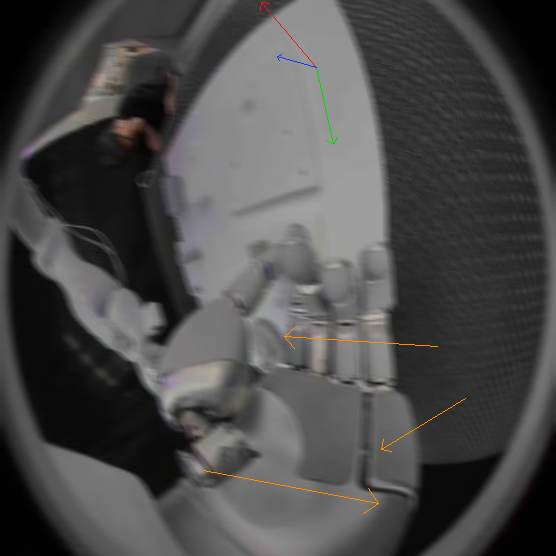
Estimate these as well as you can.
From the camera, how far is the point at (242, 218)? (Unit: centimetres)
It's roughly 18 centimetres from the lens.
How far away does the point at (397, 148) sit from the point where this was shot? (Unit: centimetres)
Around 8 centimetres.
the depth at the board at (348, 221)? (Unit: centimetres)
The board at (348, 221) sits about 11 centimetres away.
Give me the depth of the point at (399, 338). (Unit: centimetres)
12 centimetres or so.
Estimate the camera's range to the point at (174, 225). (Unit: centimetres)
32 centimetres, roughly.
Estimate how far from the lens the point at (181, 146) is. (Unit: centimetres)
I'd estimate 21 centimetres.
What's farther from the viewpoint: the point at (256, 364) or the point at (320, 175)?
The point at (256, 364) is the farther one.
